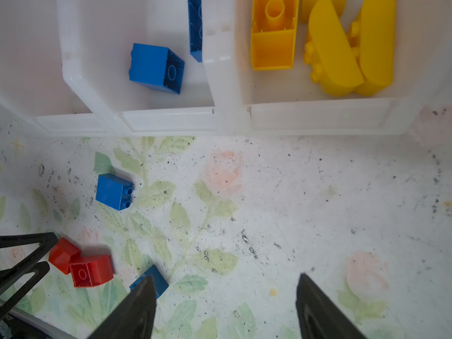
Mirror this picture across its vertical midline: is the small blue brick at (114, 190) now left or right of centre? Right.
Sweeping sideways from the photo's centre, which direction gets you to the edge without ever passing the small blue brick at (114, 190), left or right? Right.
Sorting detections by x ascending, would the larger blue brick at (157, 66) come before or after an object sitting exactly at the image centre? Before.
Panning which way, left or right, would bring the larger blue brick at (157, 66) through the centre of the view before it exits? Left.
